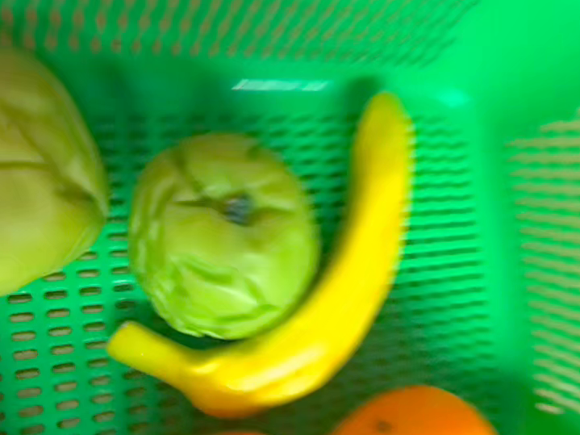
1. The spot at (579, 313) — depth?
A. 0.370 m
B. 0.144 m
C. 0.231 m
C.
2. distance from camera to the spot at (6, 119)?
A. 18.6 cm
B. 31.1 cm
A.
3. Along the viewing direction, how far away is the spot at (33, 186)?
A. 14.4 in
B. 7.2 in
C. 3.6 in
B.
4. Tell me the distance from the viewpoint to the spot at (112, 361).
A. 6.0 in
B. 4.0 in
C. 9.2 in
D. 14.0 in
C.
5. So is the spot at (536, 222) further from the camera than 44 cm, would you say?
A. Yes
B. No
B.
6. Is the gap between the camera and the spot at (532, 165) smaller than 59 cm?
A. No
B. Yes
B.
